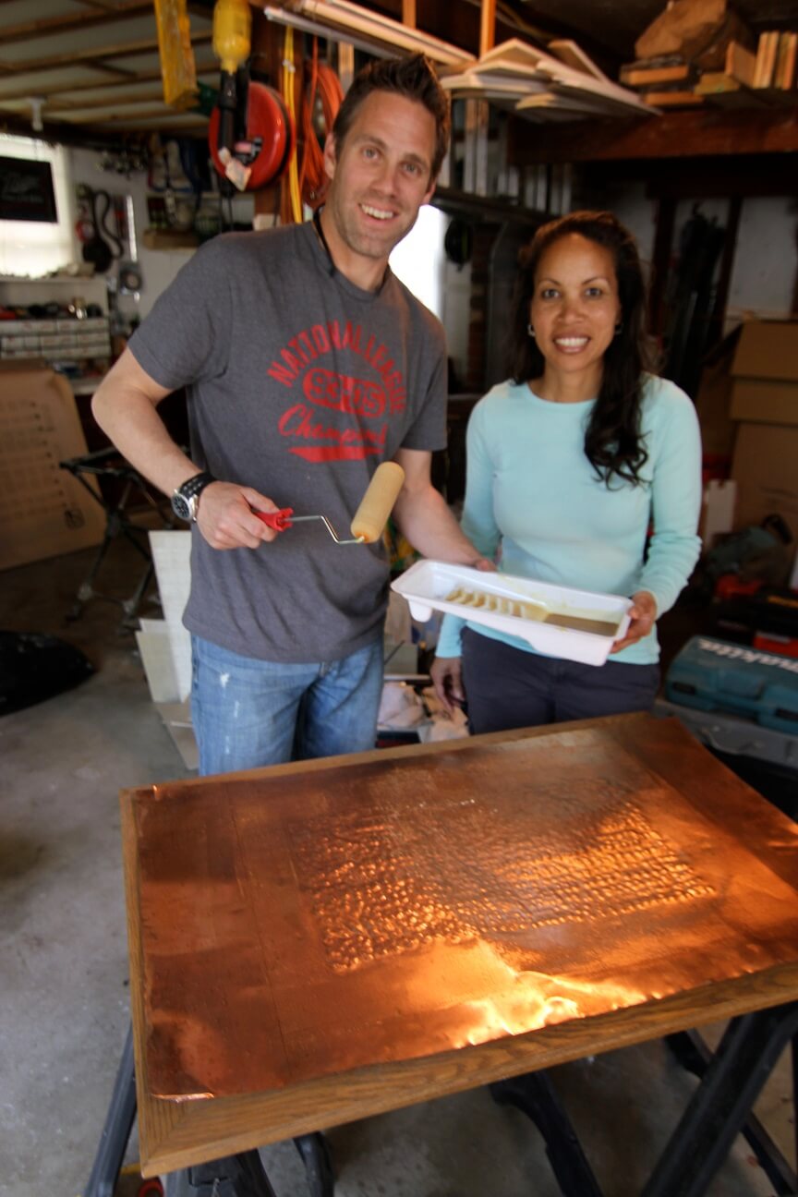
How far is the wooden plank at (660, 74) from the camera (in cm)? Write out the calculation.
Edges: (619, 77), (692, 75)
Actual size ≈ 23.6 cm
Size in pixels = √((692 - 619)² + (77 - 75)²) = 73 px
Focal length ≈ 820 px
Distance = focal length × actual size / size in pixels = 820 × 23.6 / 73 = 265.1 cm
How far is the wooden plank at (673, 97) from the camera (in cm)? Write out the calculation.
Edges: (644, 100), (703, 97)
Actual size ≈ 21.2 cm
Size in pixels = √((703 - 644)² + (100 - 97)²) = 59 px
Distance = focal length × actual size / size in pixels = 820 × 21.2 / 59 = 294.6 cm
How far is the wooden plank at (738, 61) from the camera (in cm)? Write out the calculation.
Edges: (739, 43), (739, 84)
Actual size ≈ 12.6 cm
Size in pixels = 84 - 43 = 41 px
Distance = focal length × actual size / size in pixels = 820 × 12.6 / 41 = 252.0 cm
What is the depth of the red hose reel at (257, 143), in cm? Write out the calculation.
Edges: (251, 80), (251, 191)
Actual size ≈ 30.4 cm
Size in pixels = 191 - 80 = 111 px
Distance = focal length × actual size / size in pixels = 820 × 30.4 / 111 = 224.6 cm
